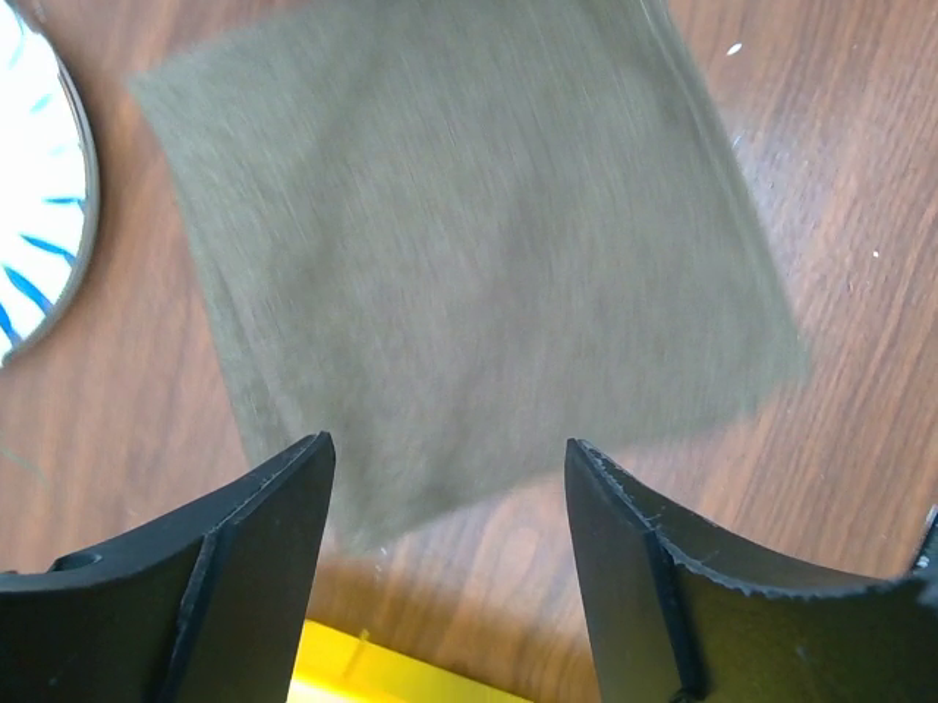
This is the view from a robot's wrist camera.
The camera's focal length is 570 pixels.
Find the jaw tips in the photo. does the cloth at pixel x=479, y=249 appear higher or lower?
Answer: higher
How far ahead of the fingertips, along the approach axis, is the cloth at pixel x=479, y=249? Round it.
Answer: 13 cm
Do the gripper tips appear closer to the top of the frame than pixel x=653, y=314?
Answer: no
